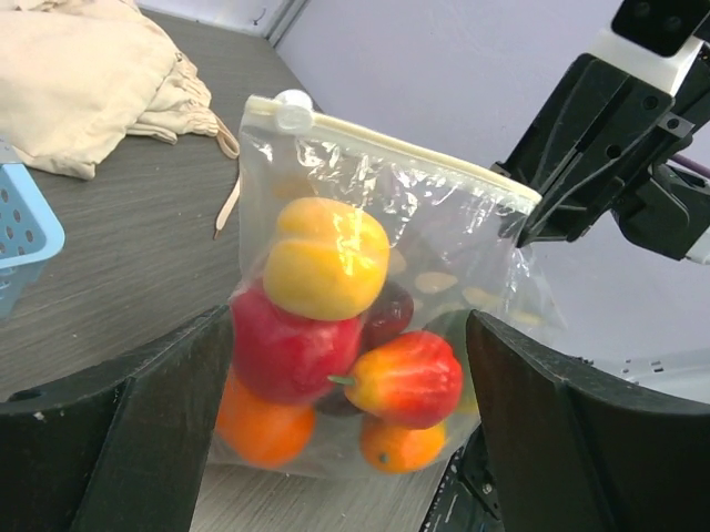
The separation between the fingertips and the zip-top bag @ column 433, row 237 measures 78 mm.
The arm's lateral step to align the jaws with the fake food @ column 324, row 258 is 11 mm left.
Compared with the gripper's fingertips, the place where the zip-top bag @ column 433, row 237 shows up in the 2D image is higher.
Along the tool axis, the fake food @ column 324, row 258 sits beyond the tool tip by 38 mm.
